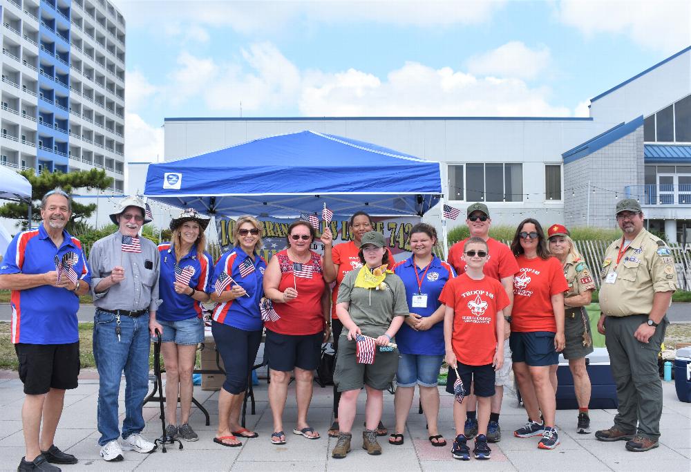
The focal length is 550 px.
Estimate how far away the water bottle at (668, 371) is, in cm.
709.4
